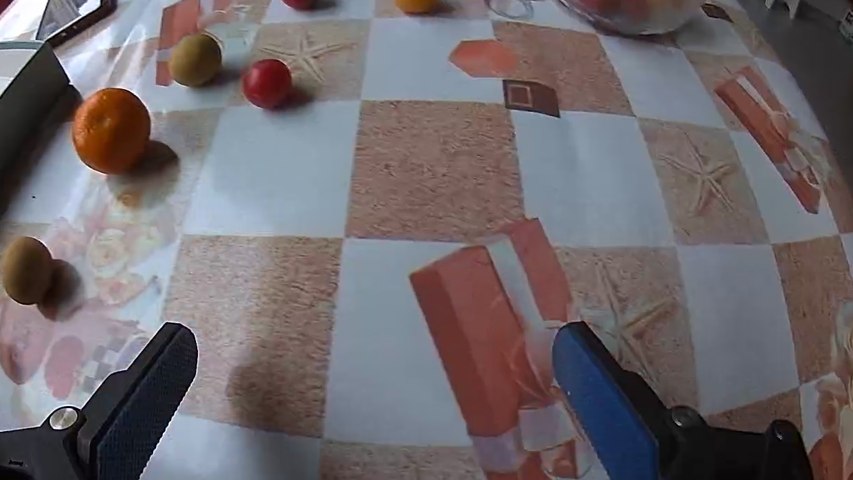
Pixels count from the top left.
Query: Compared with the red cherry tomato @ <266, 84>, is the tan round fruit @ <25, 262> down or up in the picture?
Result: down
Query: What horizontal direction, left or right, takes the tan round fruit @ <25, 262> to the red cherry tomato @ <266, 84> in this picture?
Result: right
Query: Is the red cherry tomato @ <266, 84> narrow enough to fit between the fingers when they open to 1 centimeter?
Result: No.
